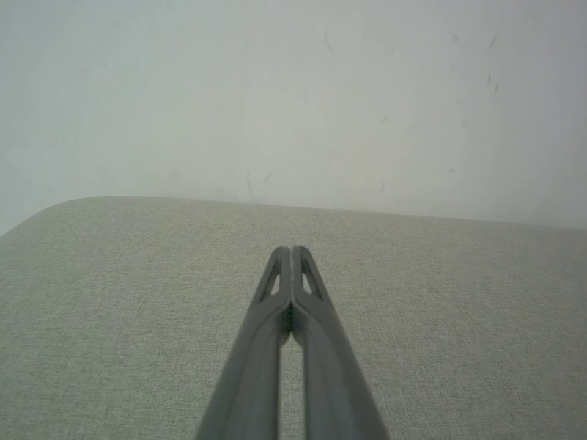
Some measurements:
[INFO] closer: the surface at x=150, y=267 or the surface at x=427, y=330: the surface at x=427, y=330
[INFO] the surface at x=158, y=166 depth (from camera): 59 centimetres
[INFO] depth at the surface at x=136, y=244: 34 centimetres
